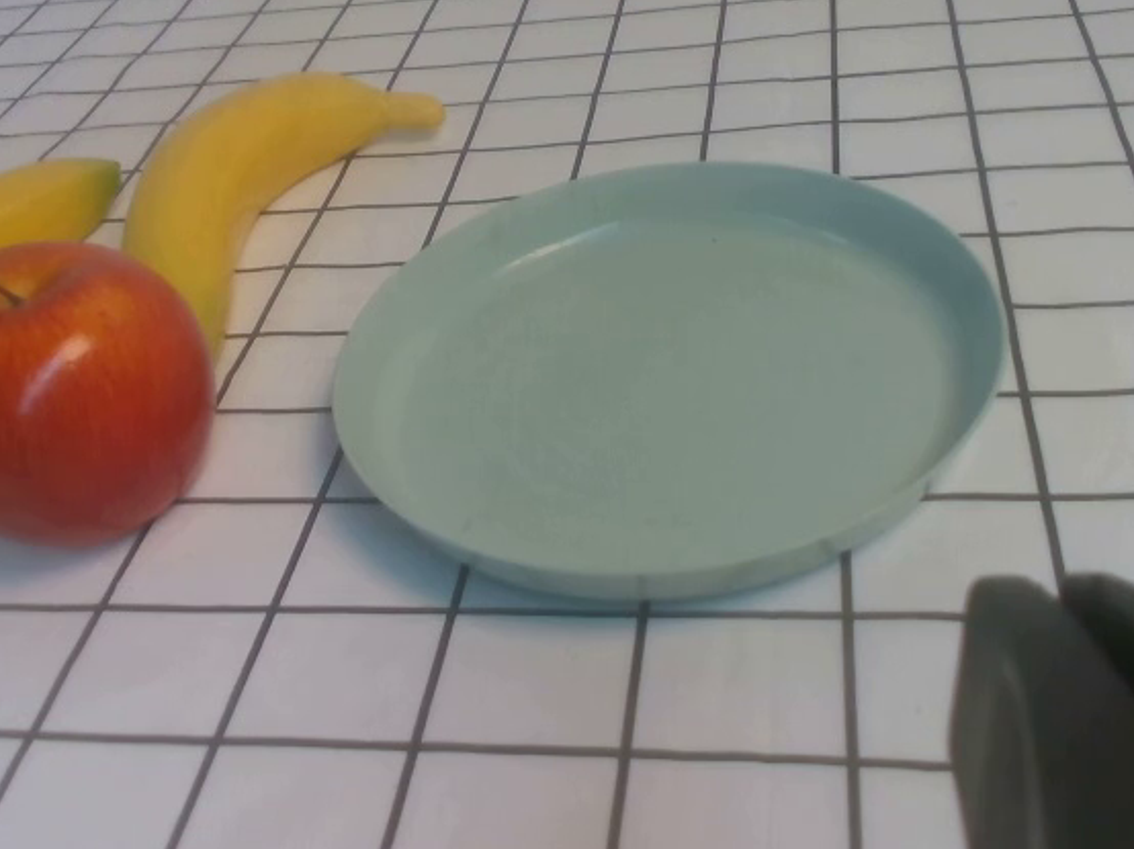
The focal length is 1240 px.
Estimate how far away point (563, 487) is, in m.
0.338
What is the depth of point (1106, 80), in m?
0.474
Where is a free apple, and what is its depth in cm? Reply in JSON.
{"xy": [64, 391], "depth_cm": 30.5}
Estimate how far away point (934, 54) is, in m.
0.511
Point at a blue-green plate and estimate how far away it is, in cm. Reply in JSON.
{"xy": [672, 385], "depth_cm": 36.6}
